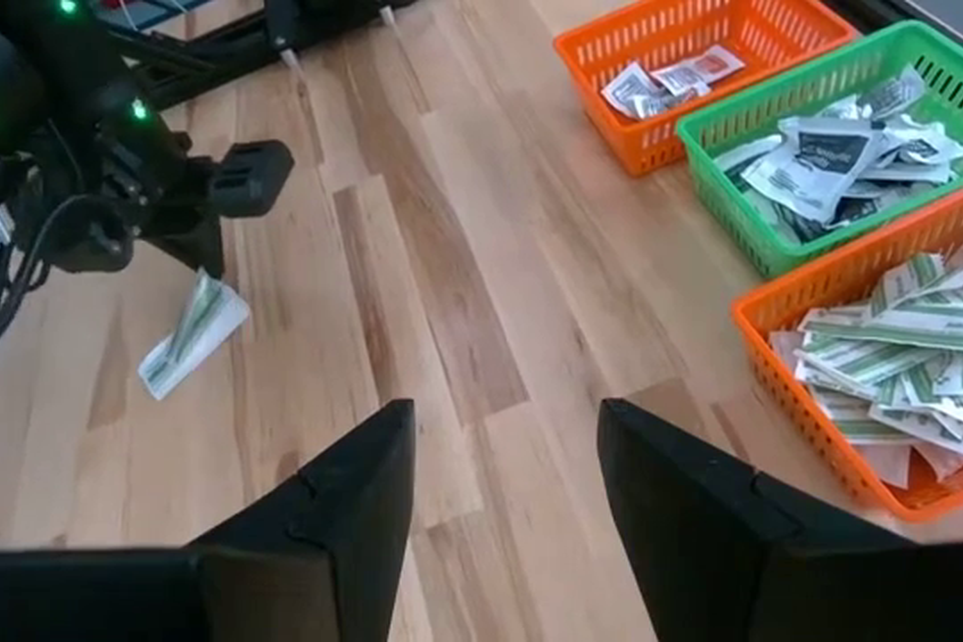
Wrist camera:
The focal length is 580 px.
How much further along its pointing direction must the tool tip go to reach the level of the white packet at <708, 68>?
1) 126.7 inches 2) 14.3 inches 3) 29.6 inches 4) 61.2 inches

2

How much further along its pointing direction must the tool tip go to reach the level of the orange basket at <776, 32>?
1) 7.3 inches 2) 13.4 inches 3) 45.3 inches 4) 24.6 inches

2

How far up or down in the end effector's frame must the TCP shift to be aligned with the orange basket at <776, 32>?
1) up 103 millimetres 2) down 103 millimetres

1

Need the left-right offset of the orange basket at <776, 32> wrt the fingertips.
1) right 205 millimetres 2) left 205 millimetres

1

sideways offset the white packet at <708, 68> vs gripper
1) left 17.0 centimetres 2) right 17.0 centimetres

2

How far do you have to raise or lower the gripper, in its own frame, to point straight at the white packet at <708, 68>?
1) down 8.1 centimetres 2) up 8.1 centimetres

2

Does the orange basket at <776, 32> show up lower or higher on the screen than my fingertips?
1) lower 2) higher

2

